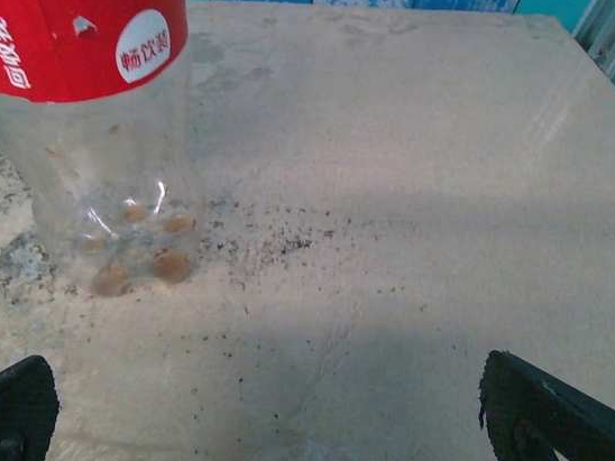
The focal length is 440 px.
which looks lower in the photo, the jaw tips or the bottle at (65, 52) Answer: the jaw tips
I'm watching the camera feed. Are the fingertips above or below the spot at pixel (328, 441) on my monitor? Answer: above
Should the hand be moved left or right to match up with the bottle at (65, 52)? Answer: left
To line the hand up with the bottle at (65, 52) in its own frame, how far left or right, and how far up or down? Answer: left 48 millimetres, up 62 millimetres
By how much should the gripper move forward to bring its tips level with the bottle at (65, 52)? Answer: about 40 millimetres
